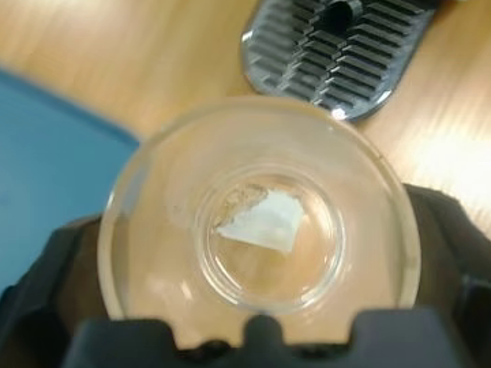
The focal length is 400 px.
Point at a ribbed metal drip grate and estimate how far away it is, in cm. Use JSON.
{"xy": [332, 41], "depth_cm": 20.6}
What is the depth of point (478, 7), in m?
0.22
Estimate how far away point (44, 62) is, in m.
0.25
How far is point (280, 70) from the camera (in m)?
0.21
